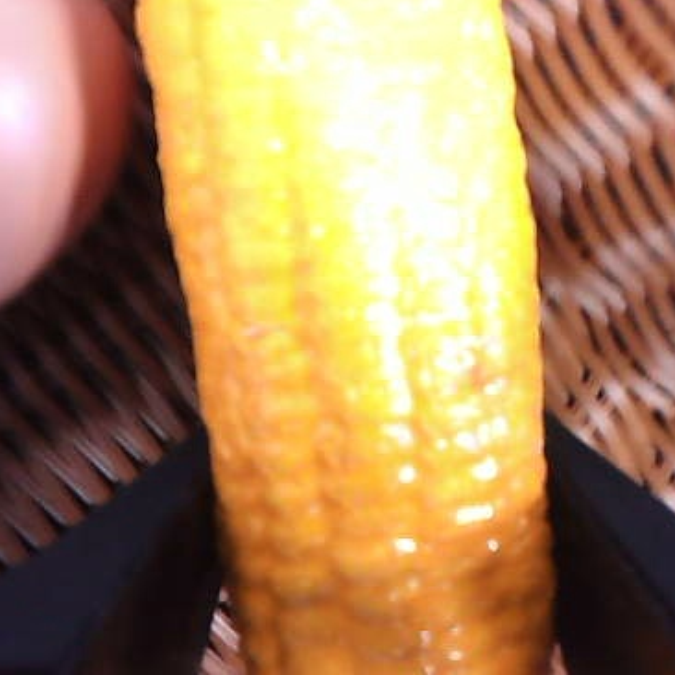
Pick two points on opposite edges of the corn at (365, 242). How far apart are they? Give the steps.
True size ≈ 3.9 cm
Opposite edges: (179, 273), (532, 216)
Size in pixels = √((532 − 179)² + (273 − 216)²) = 358 px
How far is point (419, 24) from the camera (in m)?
0.084
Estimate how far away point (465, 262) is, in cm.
8.5
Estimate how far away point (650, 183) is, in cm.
12.6
